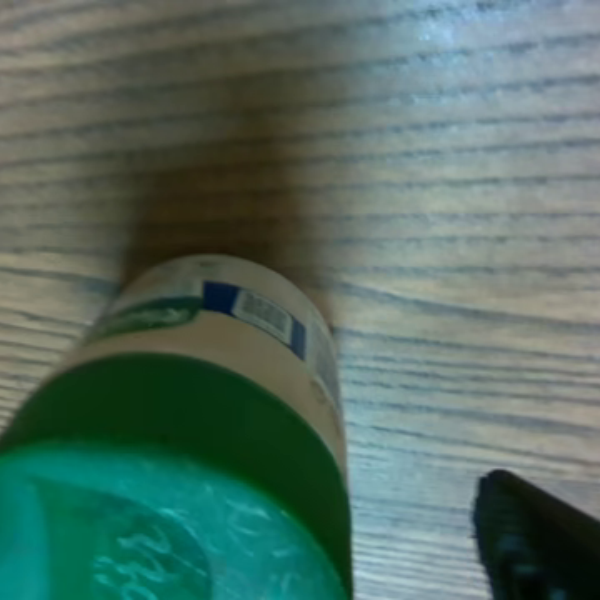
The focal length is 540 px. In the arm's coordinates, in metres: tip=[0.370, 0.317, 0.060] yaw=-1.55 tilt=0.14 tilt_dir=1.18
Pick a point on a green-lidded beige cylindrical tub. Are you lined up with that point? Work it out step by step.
Green-lidded beige cylindrical tub: pixel (192, 415)
Going straight down, the gripper lands at: (251, 337)
Error right in the image ≈ -0.003 m
Error up in the image ≈ 0.024 m, after correcting for the viewing angle (in raw pixels, the point is below the landing spot)
Image right, in the arm's axes = (cos(yaw), sin(yaw)) = (cos(-1.55), sin(-1.55)) = (0.021, -1.000)
Image up, in the arm's axes = (-sin(yaw), cos(yaw)) = (1.000, 0.021)
Move = error right × image right + error up × image up = -0.003 × (0.021, -1.000) + 0.024 × (1.000, 0.021) = (0.024, 0.004) m
Goal = tip + move = (0.370, 0.317) + (0.024, 0.004) = (0.394, 0.321) m
Length of the move = √(0.024² + 0.004²) = 0.024 m
Lined up (within 0.02 m)? 0.024 ≥ 0.02, so no
